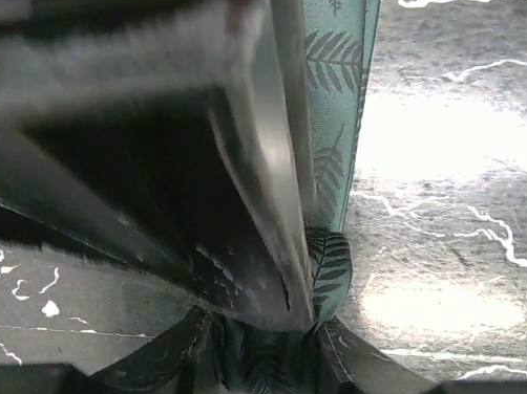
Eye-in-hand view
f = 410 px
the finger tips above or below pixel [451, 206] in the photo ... below
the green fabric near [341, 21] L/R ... right
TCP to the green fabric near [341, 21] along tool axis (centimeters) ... 5.3
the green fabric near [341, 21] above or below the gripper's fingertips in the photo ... above
